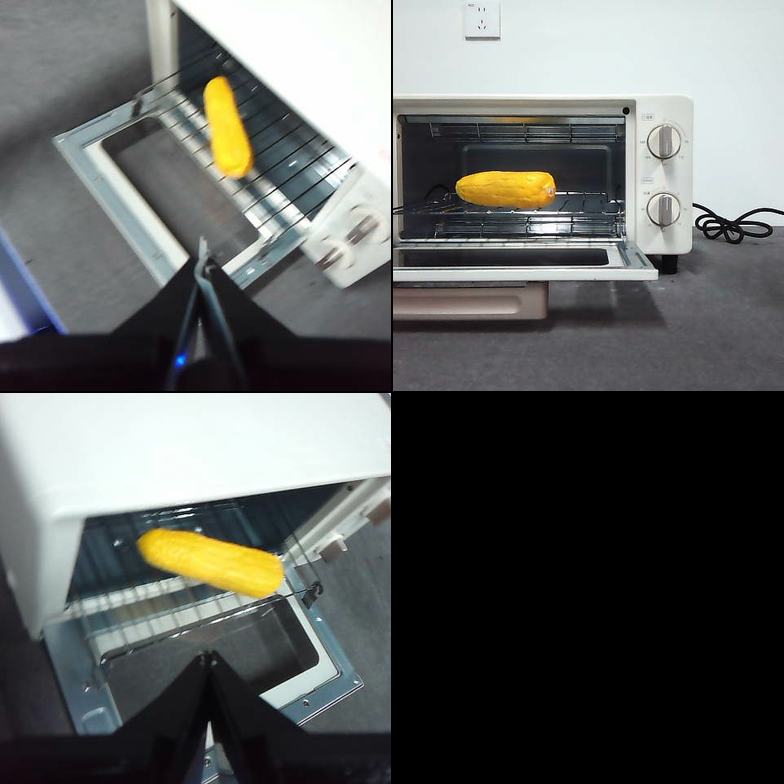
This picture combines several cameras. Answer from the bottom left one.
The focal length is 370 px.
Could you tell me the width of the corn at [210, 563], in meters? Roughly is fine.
0.04 m

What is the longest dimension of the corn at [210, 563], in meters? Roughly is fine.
0.13 m

